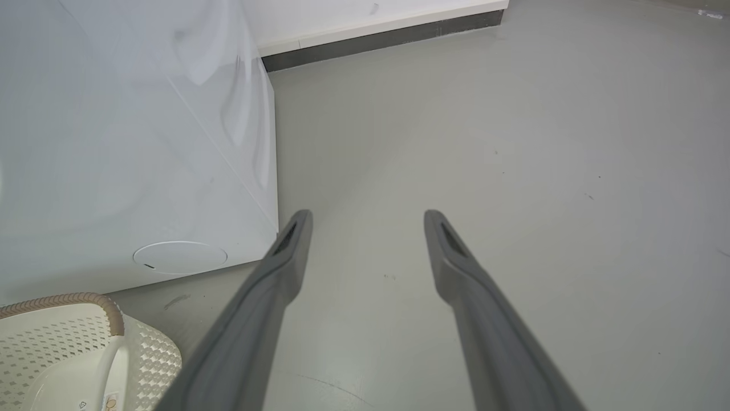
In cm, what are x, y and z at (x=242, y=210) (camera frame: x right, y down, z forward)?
(-15.2, 1.0, 35.0)

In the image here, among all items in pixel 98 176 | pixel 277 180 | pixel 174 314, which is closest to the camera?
pixel 98 176

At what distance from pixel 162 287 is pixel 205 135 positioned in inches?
12.56

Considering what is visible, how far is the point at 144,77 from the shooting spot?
211 millimetres

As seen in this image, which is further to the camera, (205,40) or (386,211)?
(386,211)

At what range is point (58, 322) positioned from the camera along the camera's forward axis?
337mm

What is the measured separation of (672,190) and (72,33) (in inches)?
30.97

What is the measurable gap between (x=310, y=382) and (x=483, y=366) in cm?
38.7

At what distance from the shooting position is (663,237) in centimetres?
42.4

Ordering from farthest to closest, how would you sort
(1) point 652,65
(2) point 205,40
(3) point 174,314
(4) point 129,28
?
(1) point 652,65 → (3) point 174,314 → (2) point 205,40 → (4) point 129,28

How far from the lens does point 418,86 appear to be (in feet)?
2.32

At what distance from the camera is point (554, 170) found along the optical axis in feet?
1.71

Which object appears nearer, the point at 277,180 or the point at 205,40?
the point at 205,40

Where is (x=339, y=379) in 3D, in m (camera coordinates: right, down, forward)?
(-0.034, 0.238, 0.374)

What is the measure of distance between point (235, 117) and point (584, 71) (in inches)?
31.53

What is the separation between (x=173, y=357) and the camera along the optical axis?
13.93 inches

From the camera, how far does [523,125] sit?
593 millimetres

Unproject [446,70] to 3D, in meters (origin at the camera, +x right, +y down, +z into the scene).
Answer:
(0.213, -0.344, 0.729)

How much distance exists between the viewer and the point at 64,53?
0.538 ft

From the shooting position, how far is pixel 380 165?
22.73 inches

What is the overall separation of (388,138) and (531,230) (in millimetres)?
331

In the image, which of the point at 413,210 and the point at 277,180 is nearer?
the point at 413,210

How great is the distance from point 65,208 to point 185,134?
0.15 metres
